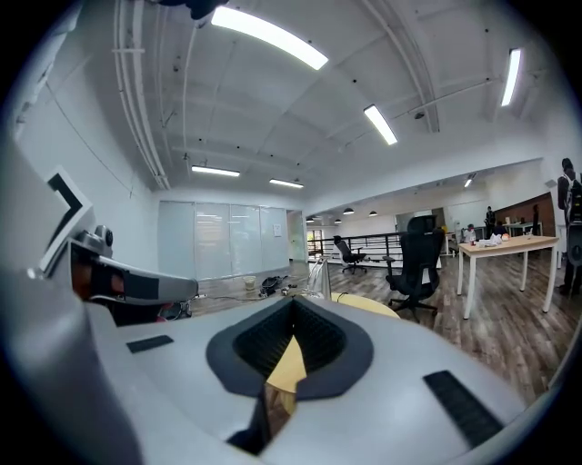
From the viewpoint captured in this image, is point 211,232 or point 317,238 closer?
point 211,232

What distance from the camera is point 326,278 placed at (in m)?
0.500

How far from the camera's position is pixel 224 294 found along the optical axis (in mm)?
2451

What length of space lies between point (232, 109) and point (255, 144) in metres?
1.304

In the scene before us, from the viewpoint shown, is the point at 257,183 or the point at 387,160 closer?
the point at 387,160

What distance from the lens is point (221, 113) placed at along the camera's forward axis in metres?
2.191

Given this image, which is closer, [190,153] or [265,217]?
[190,153]

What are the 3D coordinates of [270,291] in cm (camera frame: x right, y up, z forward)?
(-43.0, -120.9, 253.7)

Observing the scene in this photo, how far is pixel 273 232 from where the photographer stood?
16.392 feet

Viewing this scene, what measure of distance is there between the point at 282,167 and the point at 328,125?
1.930 metres

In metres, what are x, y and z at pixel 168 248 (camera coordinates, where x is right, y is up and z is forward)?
(-3.458, -0.533, 3.059)

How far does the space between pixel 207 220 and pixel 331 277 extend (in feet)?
12.737

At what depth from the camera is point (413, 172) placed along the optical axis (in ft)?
8.503

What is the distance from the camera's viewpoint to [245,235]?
14.453ft

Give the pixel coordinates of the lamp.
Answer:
[318,276]

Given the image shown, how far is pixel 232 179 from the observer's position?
14.122 feet

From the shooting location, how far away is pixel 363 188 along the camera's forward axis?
3750 millimetres

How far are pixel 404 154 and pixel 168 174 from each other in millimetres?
6487
